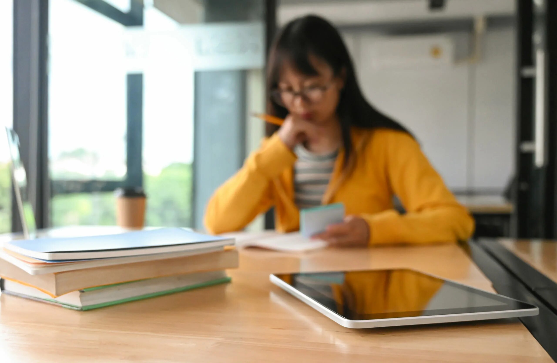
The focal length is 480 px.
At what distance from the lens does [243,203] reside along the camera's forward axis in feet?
4.66

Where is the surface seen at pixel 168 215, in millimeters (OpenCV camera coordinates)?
(-522, 162, 2260)

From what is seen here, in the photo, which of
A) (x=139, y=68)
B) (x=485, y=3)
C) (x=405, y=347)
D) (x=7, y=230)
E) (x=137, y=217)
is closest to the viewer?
(x=405, y=347)

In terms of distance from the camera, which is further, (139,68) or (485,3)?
(485,3)

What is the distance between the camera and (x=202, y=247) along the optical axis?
582 millimetres

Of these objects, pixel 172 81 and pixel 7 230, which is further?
pixel 172 81

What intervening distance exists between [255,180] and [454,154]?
3580mm

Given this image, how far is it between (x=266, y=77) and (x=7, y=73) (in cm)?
105

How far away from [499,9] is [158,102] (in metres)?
3.33

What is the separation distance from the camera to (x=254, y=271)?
736 millimetres

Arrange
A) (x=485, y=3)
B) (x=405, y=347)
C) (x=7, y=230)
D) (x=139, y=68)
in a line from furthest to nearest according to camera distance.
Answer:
(x=485, y=3) > (x=139, y=68) > (x=7, y=230) > (x=405, y=347)

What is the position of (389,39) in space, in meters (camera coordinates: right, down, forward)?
(1.06, -1.35, 4.51)

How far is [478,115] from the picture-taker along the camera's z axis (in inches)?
175

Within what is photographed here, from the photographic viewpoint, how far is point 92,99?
2.04m

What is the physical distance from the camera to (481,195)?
14.6 ft

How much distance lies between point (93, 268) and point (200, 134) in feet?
6.00

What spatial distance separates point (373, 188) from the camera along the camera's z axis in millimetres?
1463

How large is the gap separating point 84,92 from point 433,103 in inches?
135

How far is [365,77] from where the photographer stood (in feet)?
15.4

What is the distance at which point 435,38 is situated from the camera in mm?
4379

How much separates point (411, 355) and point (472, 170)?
448 cm

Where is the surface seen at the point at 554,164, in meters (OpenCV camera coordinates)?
(1.40, -0.09, 2.40)

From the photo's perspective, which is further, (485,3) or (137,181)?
(485,3)
